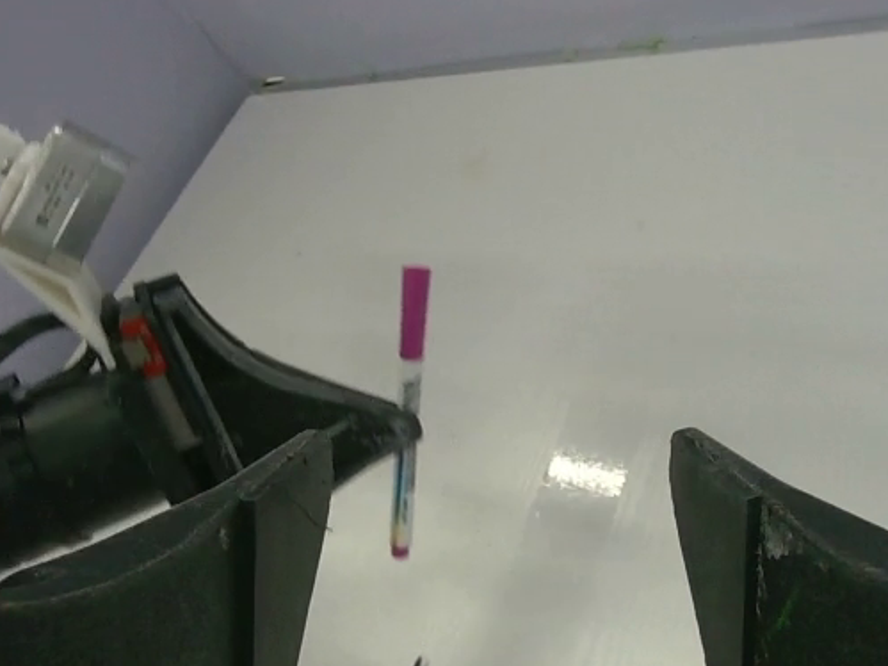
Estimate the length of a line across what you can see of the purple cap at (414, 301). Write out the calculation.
Real size ≈ 4.0 cm
Opposite edges: (412, 360), (416, 268)
Size in the image = sqrt((416 - 412)^2 + (360 - 268)^2) = 92 px
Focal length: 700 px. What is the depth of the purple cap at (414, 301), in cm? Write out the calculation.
Distance from the camera = focal length * real size / size in the image = 700 * 4.0 / 92 = 30.4 cm
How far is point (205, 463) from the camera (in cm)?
24.7
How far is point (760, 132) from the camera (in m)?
0.476
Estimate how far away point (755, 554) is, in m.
0.100
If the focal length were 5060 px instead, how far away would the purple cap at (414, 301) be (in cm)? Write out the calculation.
Distance from the camera = focal length * real size / size in the image = 5060 * 4.0 / 92 = 220.0 cm
